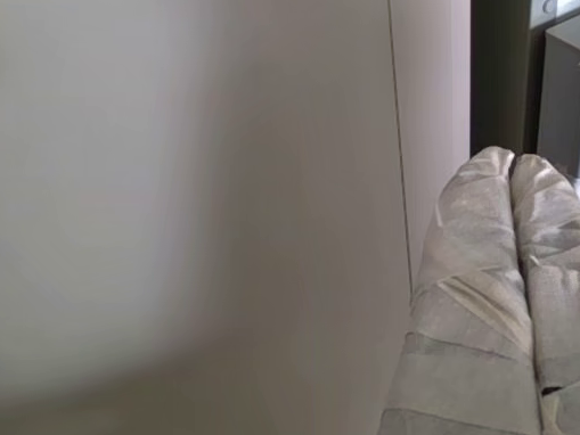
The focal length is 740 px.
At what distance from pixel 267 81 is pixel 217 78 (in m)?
0.032

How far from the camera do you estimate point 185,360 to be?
1.812 ft

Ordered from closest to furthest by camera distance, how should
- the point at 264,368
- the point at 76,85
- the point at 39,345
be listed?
the point at 76,85, the point at 39,345, the point at 264,368

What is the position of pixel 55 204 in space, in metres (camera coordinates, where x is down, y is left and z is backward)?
(-0.007, 0.121, -0.429)

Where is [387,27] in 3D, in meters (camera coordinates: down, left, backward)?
(-0.122, -0.063, -0.476)

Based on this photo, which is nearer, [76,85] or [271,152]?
[76,85]

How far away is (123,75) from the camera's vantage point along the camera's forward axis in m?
0.405

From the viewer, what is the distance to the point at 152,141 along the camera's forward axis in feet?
1.433

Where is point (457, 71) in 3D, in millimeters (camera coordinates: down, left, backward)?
(-108, -122, -535)

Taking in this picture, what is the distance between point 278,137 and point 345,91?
0.175ft

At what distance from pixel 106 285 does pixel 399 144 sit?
22.0cm

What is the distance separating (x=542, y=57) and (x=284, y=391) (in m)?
0.346

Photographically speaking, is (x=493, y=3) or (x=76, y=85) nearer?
(x=76, y=85)

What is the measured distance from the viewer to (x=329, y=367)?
25.98 inches

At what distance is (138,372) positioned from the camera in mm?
535

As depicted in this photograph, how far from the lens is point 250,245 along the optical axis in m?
0.522

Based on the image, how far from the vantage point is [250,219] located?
50.8 cm

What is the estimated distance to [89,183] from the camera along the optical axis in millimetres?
432

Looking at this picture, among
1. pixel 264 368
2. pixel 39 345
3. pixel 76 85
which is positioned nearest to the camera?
pixel 76 85

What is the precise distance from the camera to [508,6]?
517 millimetres

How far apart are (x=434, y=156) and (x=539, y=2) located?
0.140 m

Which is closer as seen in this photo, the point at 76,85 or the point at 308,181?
the point at 76,85

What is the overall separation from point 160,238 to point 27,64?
13.7 cm
